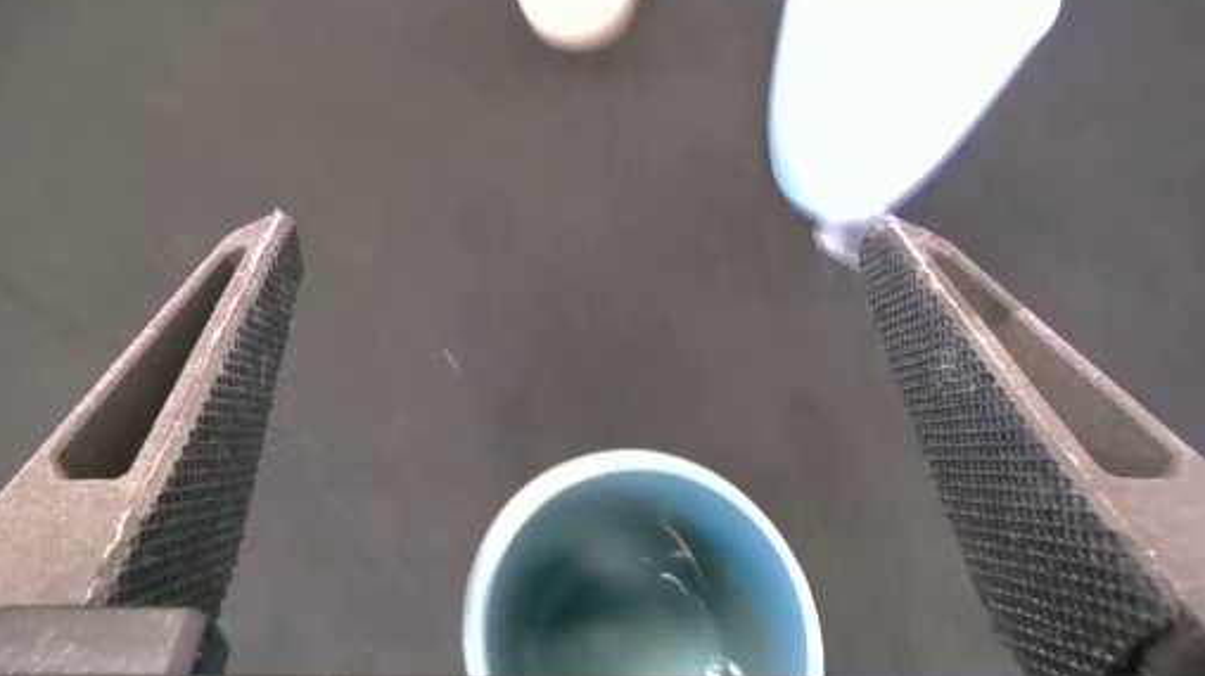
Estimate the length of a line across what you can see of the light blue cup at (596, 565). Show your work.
True size ~ 6.6 cm
Opposite edges: (475, 565), (798, 565)
Apparent size = 798 - 475 = 323 px
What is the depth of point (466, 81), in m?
0.38
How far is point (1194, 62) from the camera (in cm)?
34.3
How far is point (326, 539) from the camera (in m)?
0.27
